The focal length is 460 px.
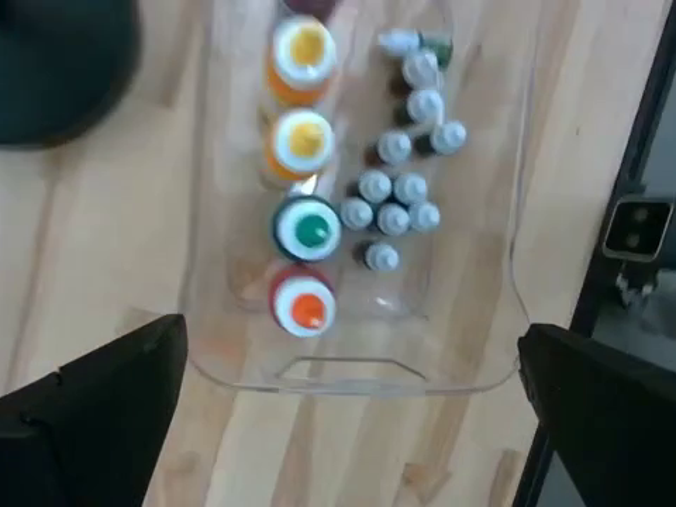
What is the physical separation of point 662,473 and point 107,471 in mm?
86

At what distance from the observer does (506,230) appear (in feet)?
1.100

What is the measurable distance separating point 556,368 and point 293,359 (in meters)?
0.237

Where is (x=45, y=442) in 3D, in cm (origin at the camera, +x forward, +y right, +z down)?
(5.5, -3.7, 2.4)

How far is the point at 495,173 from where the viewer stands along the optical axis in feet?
1.078

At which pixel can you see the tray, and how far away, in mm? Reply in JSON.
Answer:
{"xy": [341, 373], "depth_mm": 321}

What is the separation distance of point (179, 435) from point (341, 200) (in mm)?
194

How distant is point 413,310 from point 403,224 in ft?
0.245

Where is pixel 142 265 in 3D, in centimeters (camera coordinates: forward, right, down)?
(28.7, -12.6, 0.8)

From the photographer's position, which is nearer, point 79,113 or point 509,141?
point 79,113

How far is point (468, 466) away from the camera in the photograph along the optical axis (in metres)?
0.349

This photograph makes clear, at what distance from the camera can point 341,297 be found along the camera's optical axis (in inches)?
12.43

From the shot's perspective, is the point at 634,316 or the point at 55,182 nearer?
the point at 55,182

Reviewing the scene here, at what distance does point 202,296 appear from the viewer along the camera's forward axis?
0.972ft

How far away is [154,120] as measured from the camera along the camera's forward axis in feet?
0.915

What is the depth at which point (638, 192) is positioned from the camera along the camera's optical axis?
13.70 inches

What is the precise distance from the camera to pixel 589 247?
0.350 metres

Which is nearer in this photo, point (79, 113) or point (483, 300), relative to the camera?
point (79, 113)
